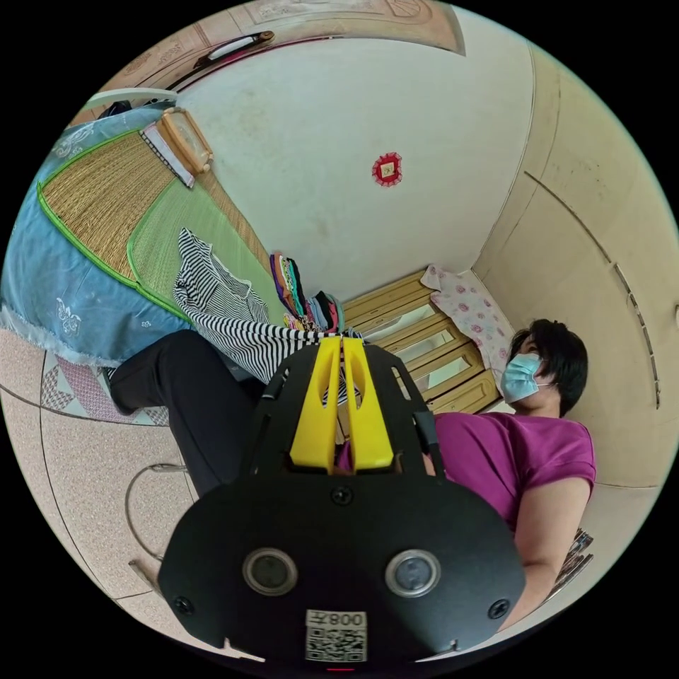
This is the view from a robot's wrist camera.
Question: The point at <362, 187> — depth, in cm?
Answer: 166.6 cm

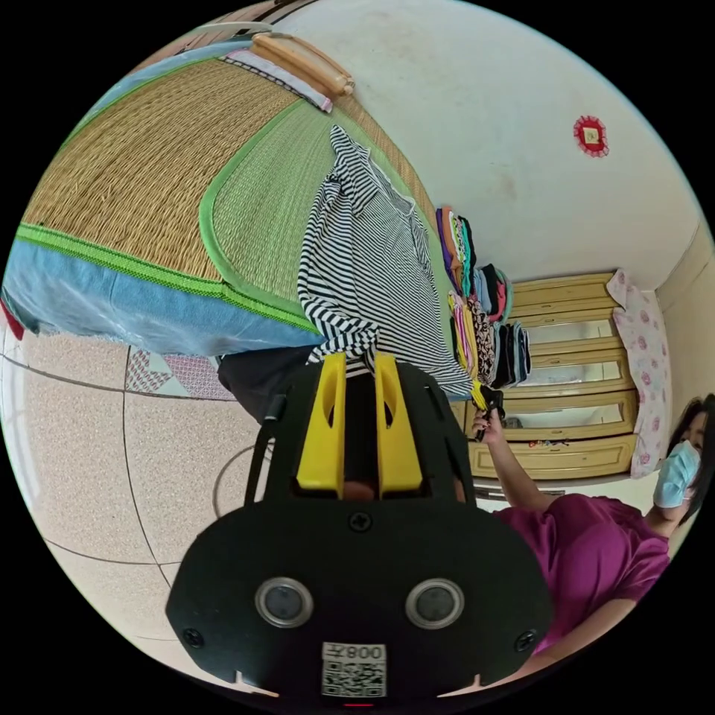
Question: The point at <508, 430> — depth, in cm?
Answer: 212.6 cm

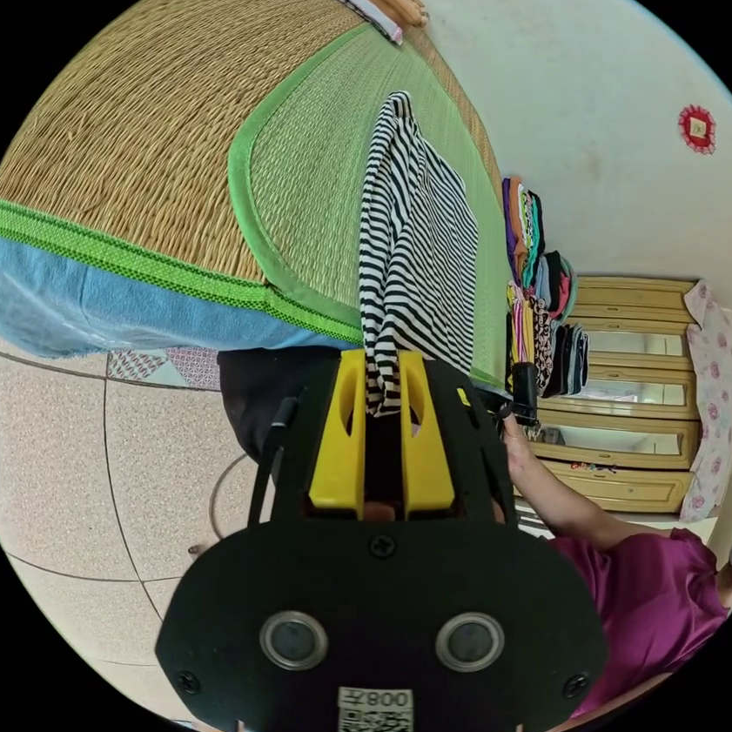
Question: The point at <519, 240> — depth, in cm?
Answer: 115.7 cm

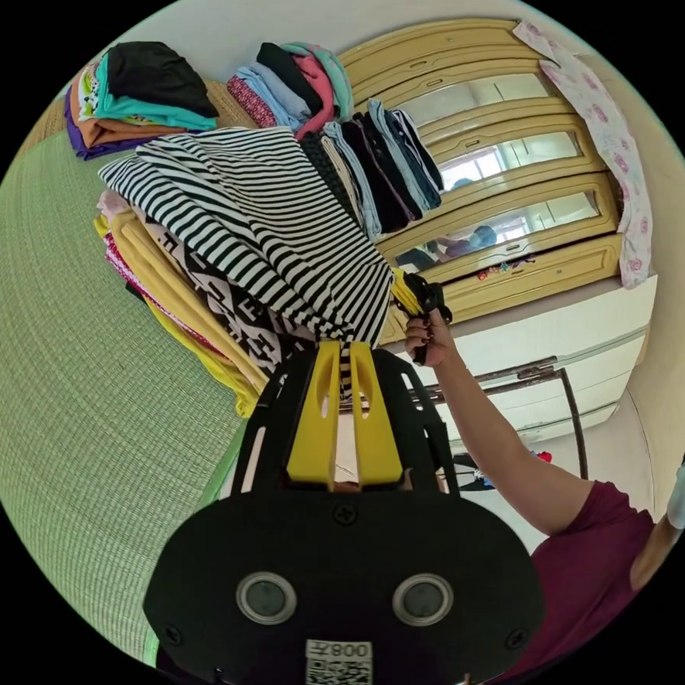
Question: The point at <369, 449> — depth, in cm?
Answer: 6.8 cm

